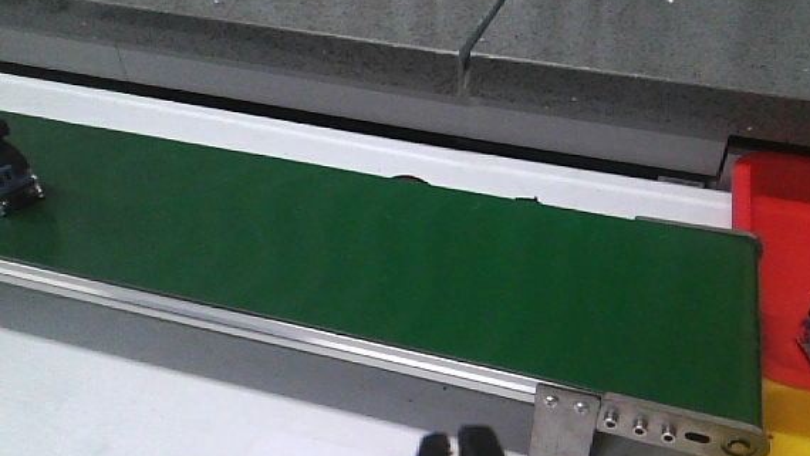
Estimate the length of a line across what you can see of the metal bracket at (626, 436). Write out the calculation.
Real span ≈ 11.4 cm
Edges: (533, 424), (766, 454)
Span in pixels = √((766 - 533)² + (454 - 424)²) = 235 px
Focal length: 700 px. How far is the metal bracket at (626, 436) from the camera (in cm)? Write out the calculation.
Depth = focal length × real span / span in pixels = 700 × 11.4 / 235 = 34.0 cm
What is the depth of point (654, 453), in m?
0.407
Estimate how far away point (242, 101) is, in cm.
70.0
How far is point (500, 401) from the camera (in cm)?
43.8
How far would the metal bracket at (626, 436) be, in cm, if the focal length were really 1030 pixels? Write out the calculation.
Depth = focal length × real span / span in pixels = 1030 × 11.4 / 235 = 50.0 cm
